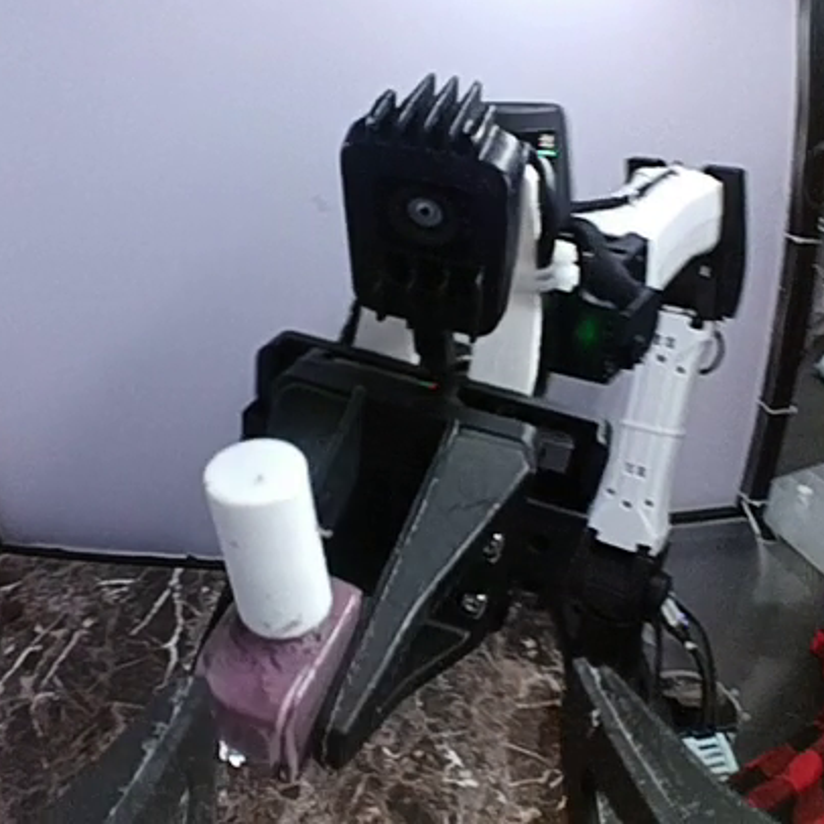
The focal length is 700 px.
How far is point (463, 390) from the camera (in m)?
0.183
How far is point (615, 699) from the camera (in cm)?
7.7
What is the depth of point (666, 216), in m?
0.397
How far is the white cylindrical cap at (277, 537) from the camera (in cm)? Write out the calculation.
Physical size ≈ 1.5 cm
Opposite edges: (221, 549), (317, 530)
Size in the image = √((317 - 221)² + (549 - 530)²) = 98 px
Distance from the camera = focal length · physical size / size in the image = 700 · 1.5 / 98 = 10.7 cm
